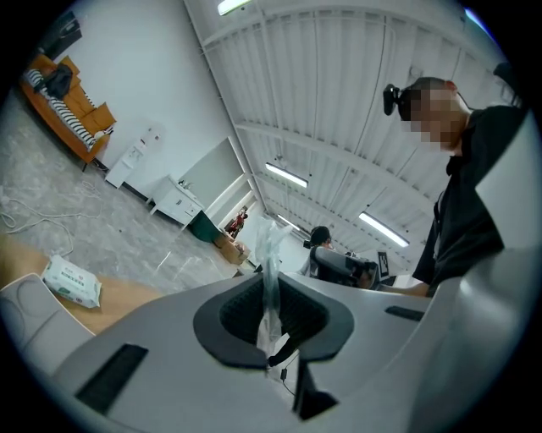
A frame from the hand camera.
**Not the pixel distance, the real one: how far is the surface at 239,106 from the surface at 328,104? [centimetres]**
Looks like 206.7 centimetres.

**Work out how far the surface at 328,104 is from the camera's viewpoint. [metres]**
Somewhere near 1.381 metres.

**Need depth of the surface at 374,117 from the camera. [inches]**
Roughly 43.3 inches.

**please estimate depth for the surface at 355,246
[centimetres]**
The surface at 355,246 sits about 383.7 centimetres away.

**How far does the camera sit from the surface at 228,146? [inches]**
I'd estimate 128.5 inches.

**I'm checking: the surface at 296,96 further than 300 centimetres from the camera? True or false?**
false

